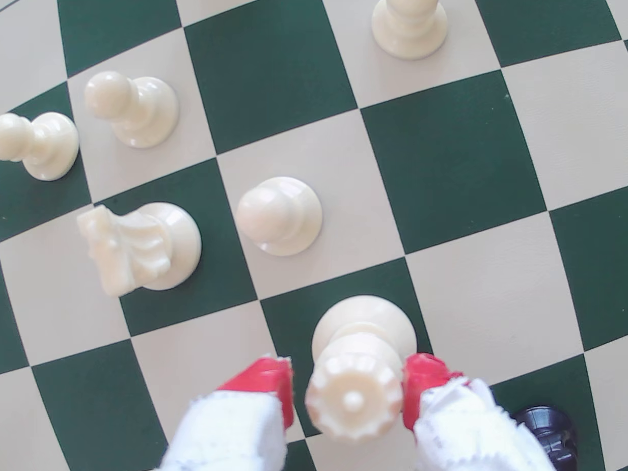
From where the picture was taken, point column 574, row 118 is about 143 mm away.
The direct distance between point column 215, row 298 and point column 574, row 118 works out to 101 mm.
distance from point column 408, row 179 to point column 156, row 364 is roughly 80 mm
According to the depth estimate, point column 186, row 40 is 155 mm from the camera.
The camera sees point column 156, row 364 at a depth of 157 mm.
